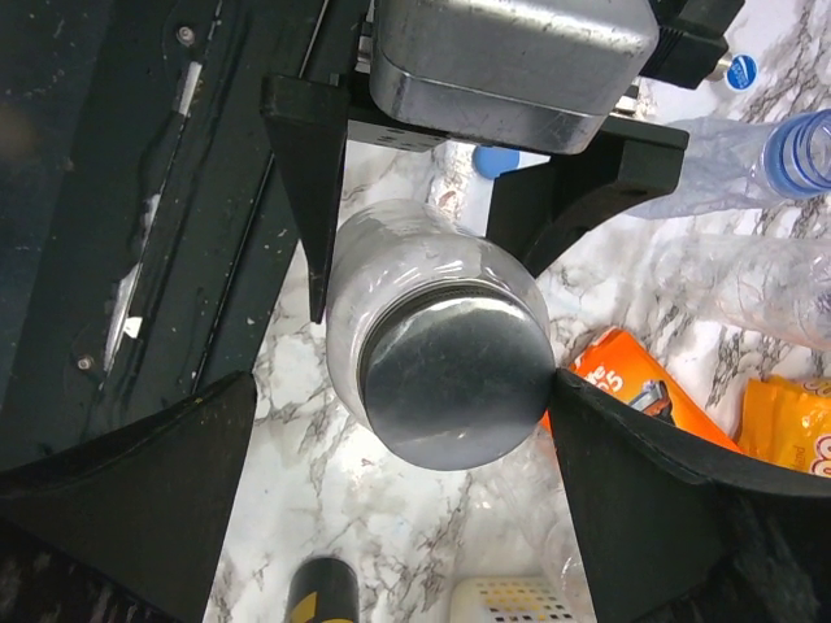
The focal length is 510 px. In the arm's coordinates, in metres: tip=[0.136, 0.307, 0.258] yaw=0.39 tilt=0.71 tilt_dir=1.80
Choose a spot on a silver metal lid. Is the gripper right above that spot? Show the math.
Silver metal lid: at (457, 362)
Spot straight below the gripper: (398, 381)
Gap right in the image: about 0.014 m
Gap up in the image: about 0.010 m
Image right, in the arm's axes = (cos(yaw), sin(yaw)) = (cos(0.39), sin(0.39)) = (0.925, 0.380)
Image up, in the arm's axes = (-sin(yaw), cos(yaw)) = (-0.380, 0.925)
Move = gap right * image right + gap up * image up = 0.014 * (0.925, 0.380) + 0.010 * (-0.380, 0.925) = (0.009, 0.015) m
Target = tip + move = (0.136, 0.307) + (0.009, 0.015) = (0.145, 0.322) m
Length of the move = sqrt(0.009^2 + 0.015^2) = 0.017 m
Lined up (within 0.02 m)? 0.017 < 0.02, so yes
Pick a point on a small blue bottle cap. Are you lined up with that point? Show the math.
Small blue bottle cap: at (491, 161)
Spot straight below the gripper: (398, 381)
Gap right in the image: about 0.095 m
Gap up in the image: about 0.091 m
Image right, in the arm's axes = (cos(yaw), sin(yaw)) = (cos(0.39), sin(0.39)) = (0.925, 0.380)
Image up, in the arm's axes = (-sin(yaw), cos(yaw)) = (-0.380, 0.925)
Move = gap right * image right + gap up * image up = 0.095 * (0.925, 0.380) + 0.091 * (-0.380, 0.925) = (0.053, 0.120) m
Target = tip + move = (0.136, 0.307) + (0.053, 0.120) = (0.189, 0.427) m
Length of the move = sqrt(0.053^2 + 0.120^2) = 0.131 m
Lined up (within 0.02 m)? 0.131 >= 0.02, so no
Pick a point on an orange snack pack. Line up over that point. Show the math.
Orange snack pack: at (616, 364)
Spot straight below the gripper: (398, 381)
Gap right in the image: about 0.196 m
Gap up in the image: about -0.064 m, ignoring height (the point only appears above the landing spot because of the viewpoint)
Image right, in the arm's axes = (cos(yaw), sin(yaw)) = (cos(0.39), sin(0.39)) = (0.925, 0.380)
Image up, in the arm's axes = (-sin(yaw), cos(yaw)) = (-0.380, 0.925)
Move = gap right * image right + gap up * image up = 0.196 * (0.925, 0.380) + (-0.064) * (-0.380, 0.925) = (0.206, 0.015) m
Target = tip + move = (0.136, 0.307) + (0.206, 0.015) = (0.342, 0.322) m
Length of the move = sqrt(0.206^2 + 0.015^2) = 0.207 m
Lined up before the move (within 0.02 m)? 0.207 >= 0.02, so no
